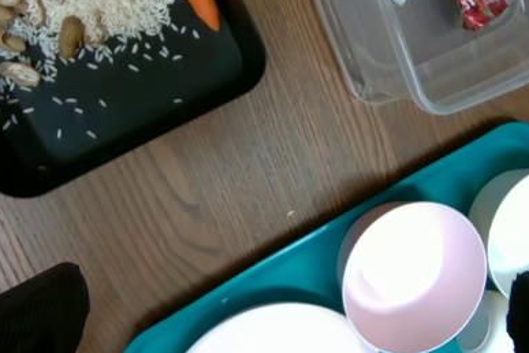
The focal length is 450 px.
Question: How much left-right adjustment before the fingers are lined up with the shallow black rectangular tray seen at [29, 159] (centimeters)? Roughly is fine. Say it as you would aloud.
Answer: left eighteen centimetres

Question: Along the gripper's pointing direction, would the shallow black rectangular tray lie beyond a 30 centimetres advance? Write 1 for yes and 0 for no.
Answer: 0

